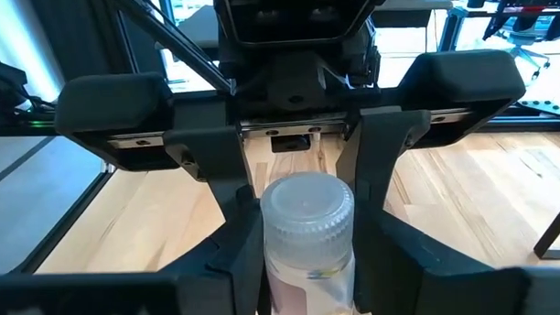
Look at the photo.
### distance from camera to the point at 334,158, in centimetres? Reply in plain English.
The distance between the lens and the point at 334,158 is 45.4 cm.

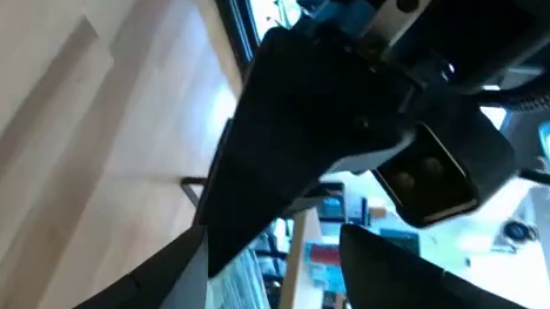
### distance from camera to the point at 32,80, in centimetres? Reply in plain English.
The distance between the lens and the point at 32,80 is 22.9 cm.

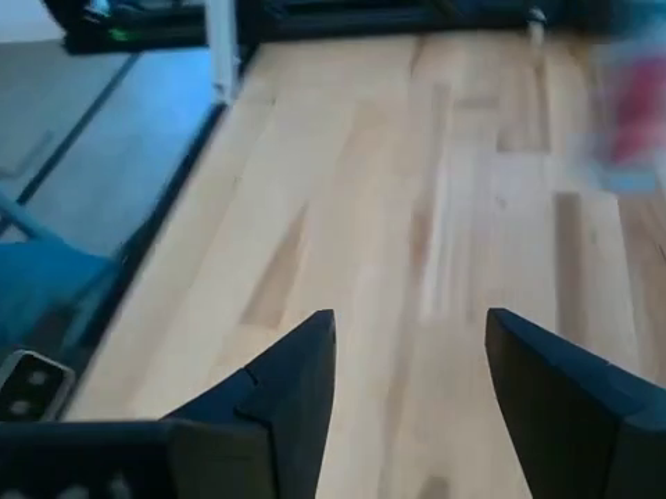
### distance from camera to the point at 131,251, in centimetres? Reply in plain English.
The distance between the lens and the point at 131,251 is 38.7 cm.

